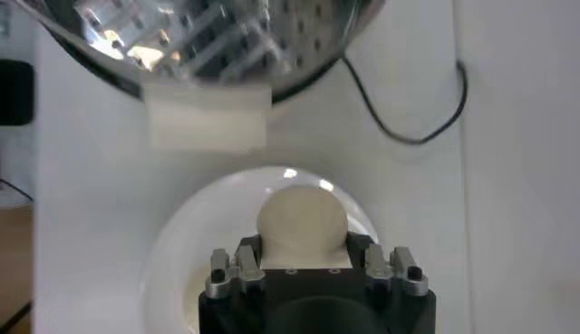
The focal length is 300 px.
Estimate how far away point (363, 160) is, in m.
0.436
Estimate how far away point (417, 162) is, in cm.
45.4
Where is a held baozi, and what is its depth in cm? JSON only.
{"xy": [302, 224], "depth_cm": 22.5}
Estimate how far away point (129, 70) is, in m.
0.175
